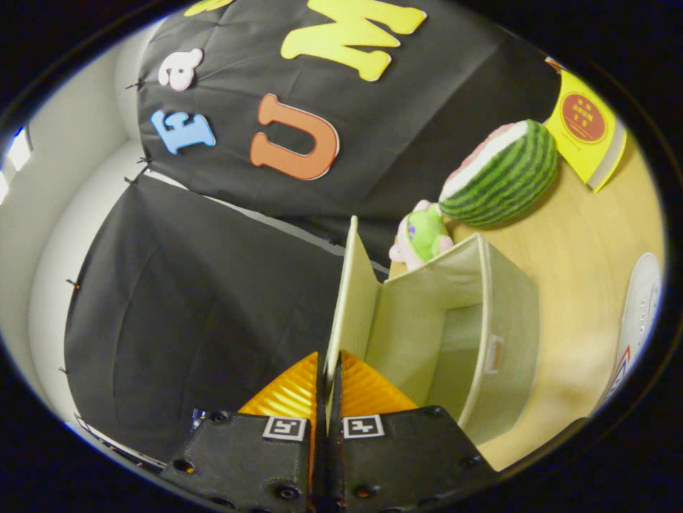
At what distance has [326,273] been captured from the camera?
3.166 ft

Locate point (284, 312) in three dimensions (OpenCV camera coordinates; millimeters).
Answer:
(-220, 249, 846)

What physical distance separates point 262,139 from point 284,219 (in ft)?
1.39

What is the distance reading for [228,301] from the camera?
0.80 metres

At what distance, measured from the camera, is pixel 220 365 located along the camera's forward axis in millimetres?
674

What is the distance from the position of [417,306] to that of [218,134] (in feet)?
2.91

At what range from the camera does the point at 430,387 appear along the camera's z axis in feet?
1.00

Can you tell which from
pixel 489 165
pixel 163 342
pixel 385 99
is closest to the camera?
pixel 489 165

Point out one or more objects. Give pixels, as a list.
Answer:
- storage box (456, 335)

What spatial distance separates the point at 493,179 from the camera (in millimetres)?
292

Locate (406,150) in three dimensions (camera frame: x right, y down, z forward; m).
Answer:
(0.187, -0.339, 0.561)

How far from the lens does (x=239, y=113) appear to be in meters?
0.55

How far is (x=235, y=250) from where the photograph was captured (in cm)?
88.9

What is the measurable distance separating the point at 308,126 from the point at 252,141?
0.742 feet

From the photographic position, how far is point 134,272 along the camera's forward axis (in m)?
0.68

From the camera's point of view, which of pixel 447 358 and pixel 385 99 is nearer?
pixel 447 358

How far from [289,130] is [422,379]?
791mm

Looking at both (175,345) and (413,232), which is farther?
(175,345)
